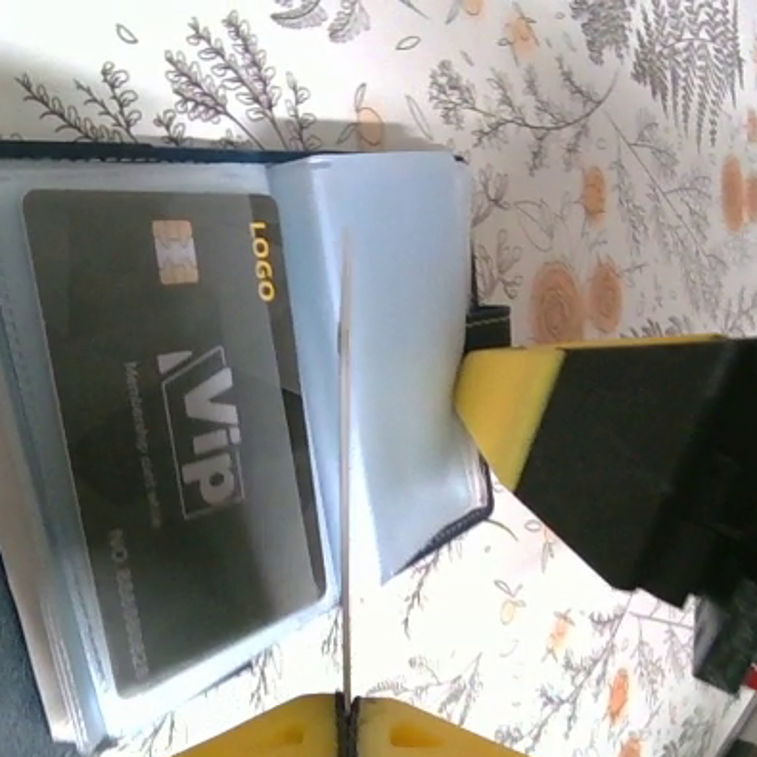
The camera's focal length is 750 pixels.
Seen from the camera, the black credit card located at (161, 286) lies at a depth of 13 cm.
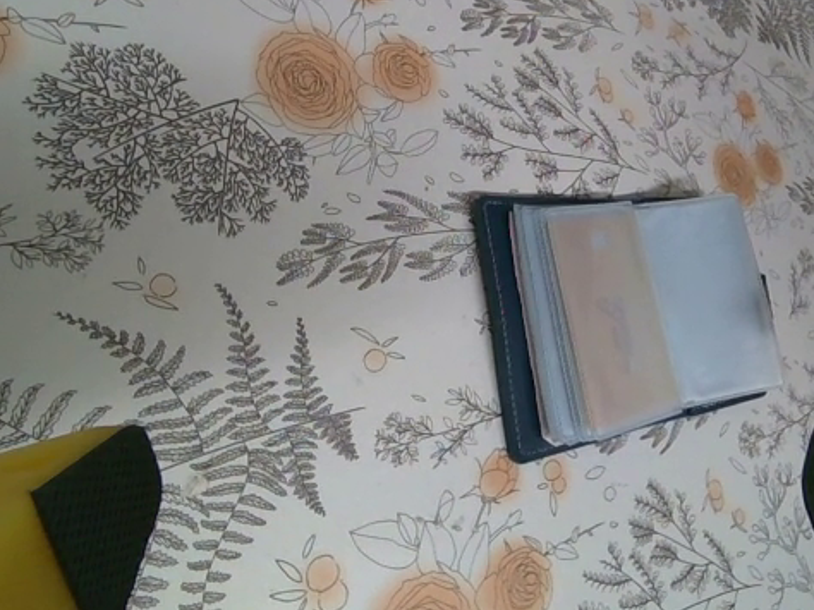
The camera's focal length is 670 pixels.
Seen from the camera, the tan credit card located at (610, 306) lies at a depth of 29 cm.
